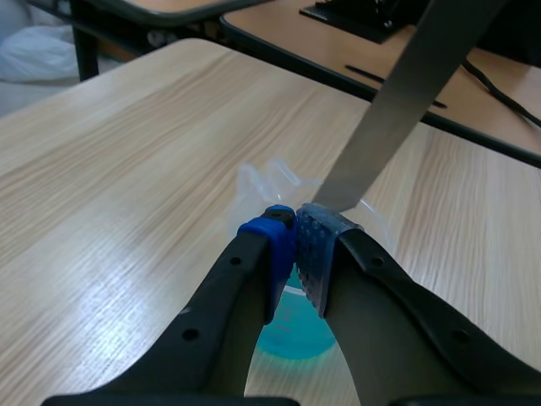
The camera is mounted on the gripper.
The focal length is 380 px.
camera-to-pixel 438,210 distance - 39 cm
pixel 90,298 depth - 25 cm
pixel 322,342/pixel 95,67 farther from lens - pixel 95,67
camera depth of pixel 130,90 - 45 cm
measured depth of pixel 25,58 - 179 cm
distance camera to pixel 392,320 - 7 cm
